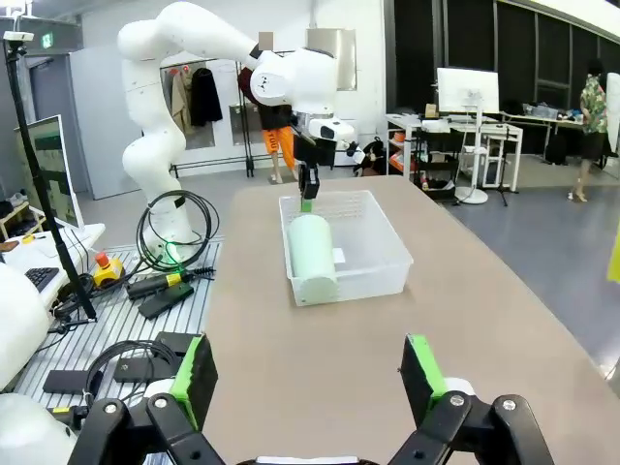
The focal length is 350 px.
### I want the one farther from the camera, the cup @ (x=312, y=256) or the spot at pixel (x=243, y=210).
the spot at pixel (x=243, y=210)

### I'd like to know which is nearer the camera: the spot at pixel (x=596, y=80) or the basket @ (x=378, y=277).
the basket @ (x=378, y=277)

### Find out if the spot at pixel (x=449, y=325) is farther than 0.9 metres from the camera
no

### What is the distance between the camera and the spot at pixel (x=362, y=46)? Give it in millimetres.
approx. 3791 millimetres

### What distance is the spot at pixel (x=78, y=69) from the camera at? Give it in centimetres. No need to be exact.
approx. 326 centimetres

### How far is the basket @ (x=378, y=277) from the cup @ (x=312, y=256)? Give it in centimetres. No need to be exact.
approx. 12 centimetres

